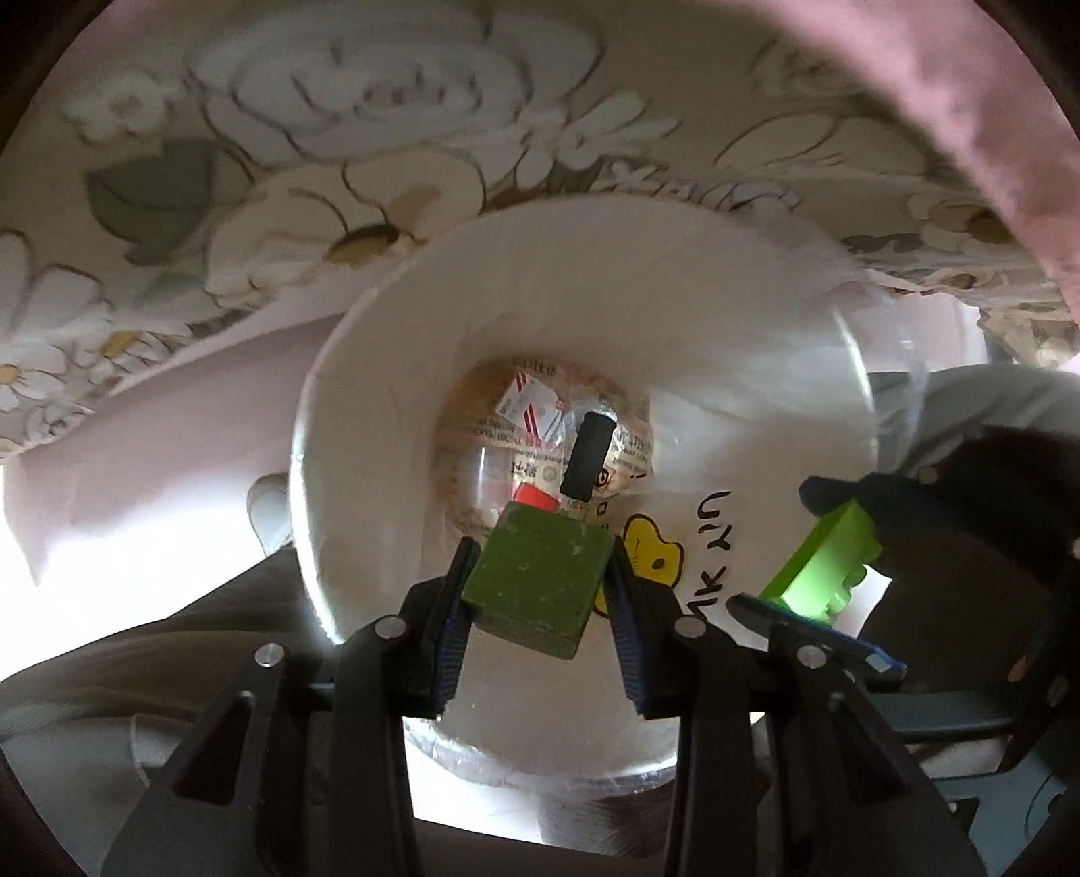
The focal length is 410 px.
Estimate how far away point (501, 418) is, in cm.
36.8
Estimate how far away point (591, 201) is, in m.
0.120
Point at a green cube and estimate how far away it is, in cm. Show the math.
Pixel: (534, 583)
Opposite edges: (480, 556), (594, 599)
Size in the image = √((594 − 480)² + (599 − 556)²) = 122 px
Actual size ≈ 2.8 cm
Depth = focal length × actual size ÷ size in the image = 410 × 2.8 ÷ 122 = 9.4 cm
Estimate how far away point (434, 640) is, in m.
0.075
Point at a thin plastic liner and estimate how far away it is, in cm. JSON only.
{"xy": [714, 315], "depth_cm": 19.8}
